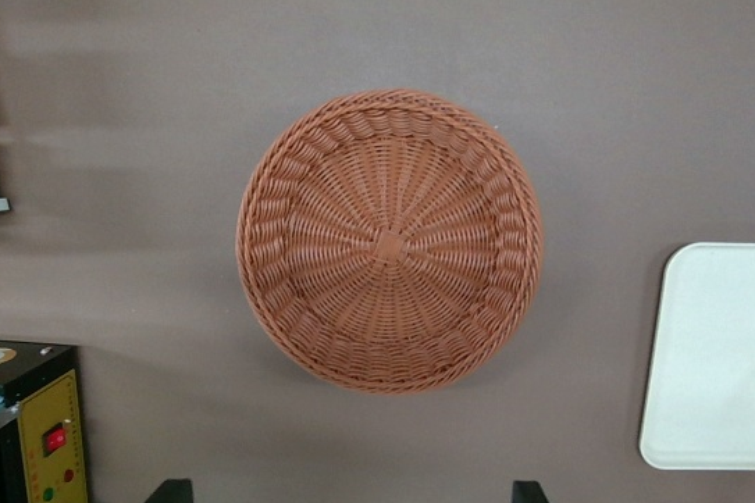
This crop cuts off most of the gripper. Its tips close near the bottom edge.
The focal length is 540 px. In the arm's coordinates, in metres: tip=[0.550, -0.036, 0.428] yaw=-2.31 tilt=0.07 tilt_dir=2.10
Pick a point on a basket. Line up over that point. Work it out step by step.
Basket: pixel (390, 239)
Where the gripper would land: (392, 272)
Offset right in the picture ≈ -0.002 m
Offset up in the picture ≈ 0.035 m
Picture right, in the arm's axes = (cos(yaw), sin(yaw)) = (cos(-2.31), sin(-2.31)) = (-0.674, -0.739)
Picture up, in the arm's axes = (-sin(yaw), cos(yaw)) = (0.739, -0.674)
Move = offset right · picture right + offset up · picture up = -0.002 · (-0.674, -0.739) + 0.035 · (0.739, -0.674) = (0.027, -0.022) m
Goal = tip + move = (0.550, -0.036) + (0.027, -0.022) = (0.577, -0.058) m
Distance to move = √(0.027² + (-0.022)²) = 0.035 m
Lined up before the move (within 0.02 m)? 0.035 ≥ 0.02, so no
